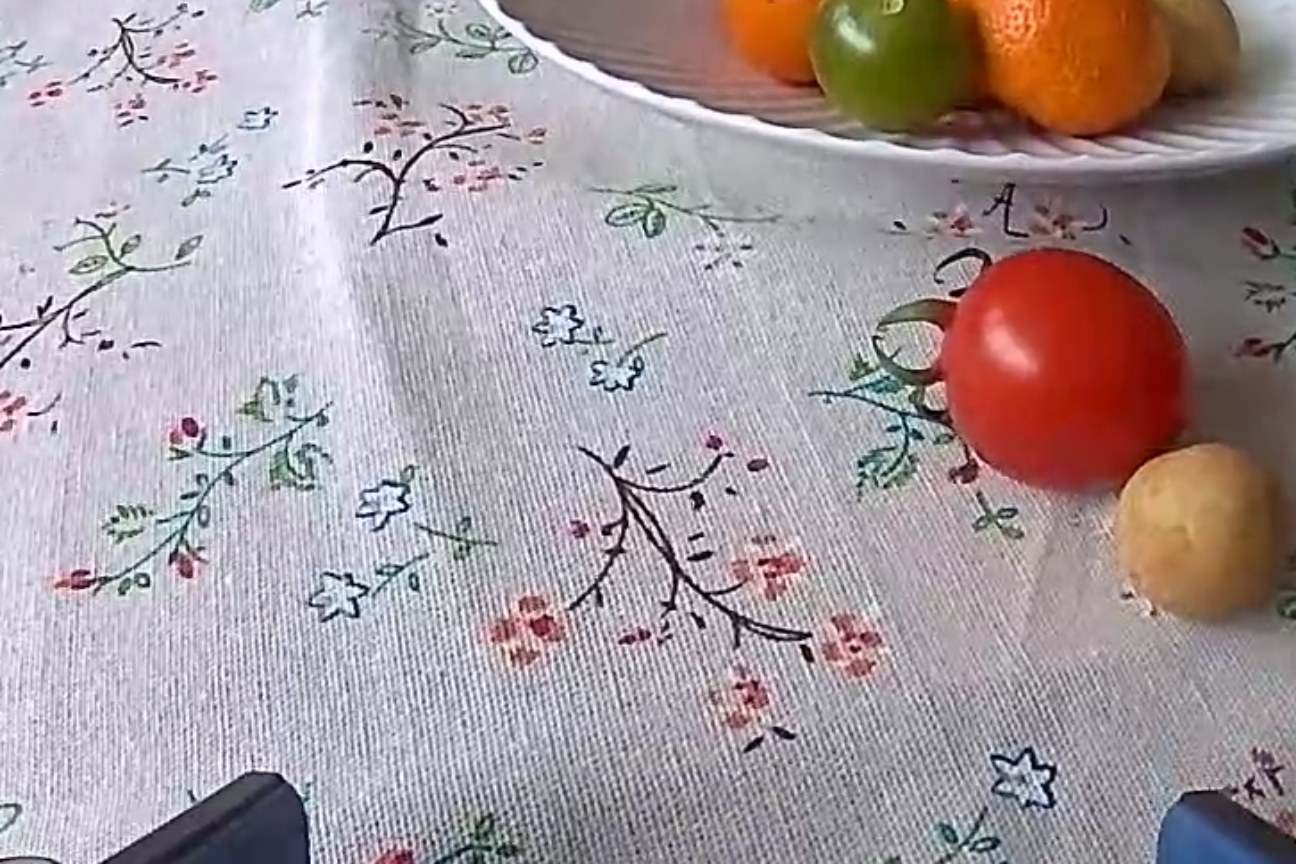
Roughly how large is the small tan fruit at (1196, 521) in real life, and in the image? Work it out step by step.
True size: about 2.3 cm
Opposite edges: (1196, 445), (1196, 620)
Size in pixels = 620 - 445 = 175 px
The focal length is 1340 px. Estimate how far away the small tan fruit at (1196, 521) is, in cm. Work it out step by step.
Distance from the camera = focal length * true size / size in pixels = 1340 * 2.3 / 175 = 17.6 cm
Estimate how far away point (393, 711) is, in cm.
17.2
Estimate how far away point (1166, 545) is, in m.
0.168
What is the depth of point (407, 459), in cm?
20.0
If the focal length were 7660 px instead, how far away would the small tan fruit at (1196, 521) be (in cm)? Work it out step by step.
Distance from the camera = focal length * true size / size in pixels = 7660 * 2.3 / 175 = 100.7 cm
